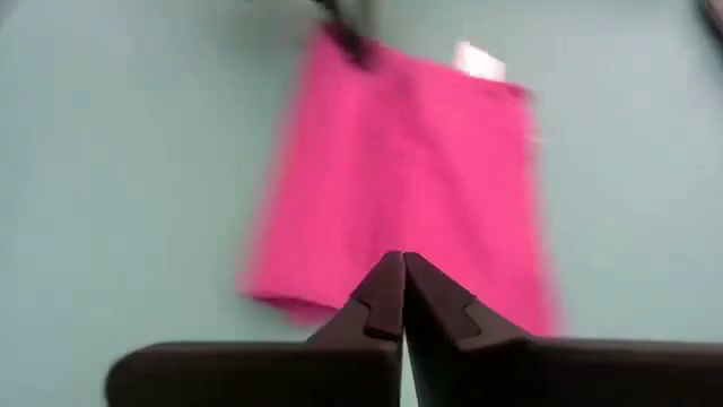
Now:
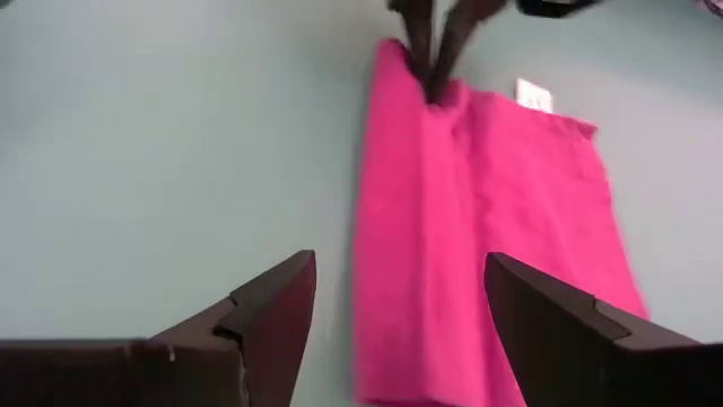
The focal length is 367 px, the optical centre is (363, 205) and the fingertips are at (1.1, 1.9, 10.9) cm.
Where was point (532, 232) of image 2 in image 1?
[441, 183]
